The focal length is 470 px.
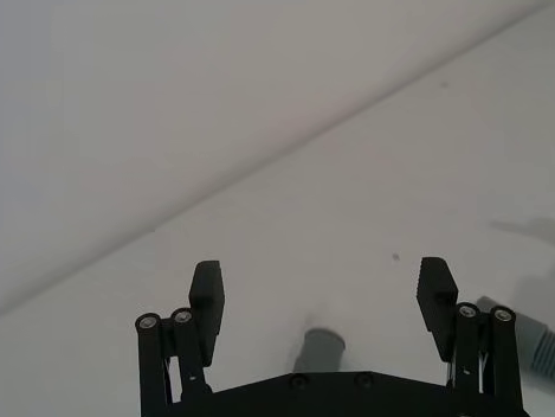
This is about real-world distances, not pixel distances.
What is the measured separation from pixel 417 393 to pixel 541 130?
17.68 inches

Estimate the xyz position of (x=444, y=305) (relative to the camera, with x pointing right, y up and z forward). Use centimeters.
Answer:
(5.4, -3.1, 14.7)

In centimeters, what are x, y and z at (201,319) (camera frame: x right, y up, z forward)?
(-2.4, -3.5, 14.8)

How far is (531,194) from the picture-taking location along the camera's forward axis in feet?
1.26

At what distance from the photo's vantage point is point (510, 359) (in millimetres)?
120

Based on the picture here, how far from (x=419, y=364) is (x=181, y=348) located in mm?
195

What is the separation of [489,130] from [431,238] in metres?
0.18

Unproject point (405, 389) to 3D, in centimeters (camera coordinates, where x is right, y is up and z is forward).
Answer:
(3.0, -4.2, 10.7)

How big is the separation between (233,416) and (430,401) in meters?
0.04

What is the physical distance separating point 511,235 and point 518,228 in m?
0.01

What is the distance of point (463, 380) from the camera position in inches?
4.59

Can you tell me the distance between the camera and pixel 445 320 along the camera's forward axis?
14.2 centimetres

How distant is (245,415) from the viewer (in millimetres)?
102

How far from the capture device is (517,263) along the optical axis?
1.065 feet

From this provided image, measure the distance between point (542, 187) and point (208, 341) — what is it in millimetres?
359

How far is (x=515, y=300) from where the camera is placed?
0.981 ft

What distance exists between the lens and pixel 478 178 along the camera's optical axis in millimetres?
407

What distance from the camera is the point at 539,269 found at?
1.046ft
